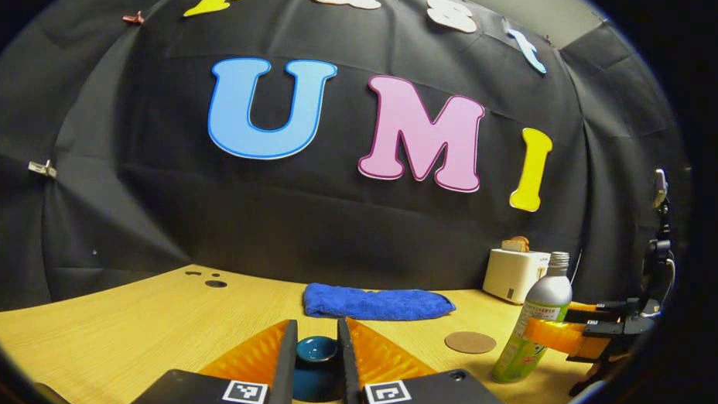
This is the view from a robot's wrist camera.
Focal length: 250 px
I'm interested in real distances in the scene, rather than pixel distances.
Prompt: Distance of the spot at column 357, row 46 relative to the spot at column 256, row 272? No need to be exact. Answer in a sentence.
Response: From the spot at column 256, row 272 to the spot at column 357, row 46 it is 78 cm.

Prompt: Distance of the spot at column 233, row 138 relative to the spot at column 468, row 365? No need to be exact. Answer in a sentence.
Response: From the spot at column 468, row 365 to the spot at column 233, row 138 it is 68 cm.

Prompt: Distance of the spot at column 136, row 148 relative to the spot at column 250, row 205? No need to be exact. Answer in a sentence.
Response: From the spot at column 250, row 205 to the spot at column 136, row 148 it is 40 cm.

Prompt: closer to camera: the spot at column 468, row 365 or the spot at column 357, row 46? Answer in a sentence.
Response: For the spot at column 468, row 365 versus the spot at column 357, row 46, closer to the camera is the spot at column 468, row 365.

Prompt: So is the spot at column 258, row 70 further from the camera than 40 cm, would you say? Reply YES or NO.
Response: YES

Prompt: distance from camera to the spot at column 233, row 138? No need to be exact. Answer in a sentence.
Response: In camera coordinates, the spot at column 233, row 138 has a depth of 53 cm.

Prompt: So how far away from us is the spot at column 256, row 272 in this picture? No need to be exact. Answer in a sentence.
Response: The estimated depth of the spot at column 256, row 272 from the camera is 58 cm.

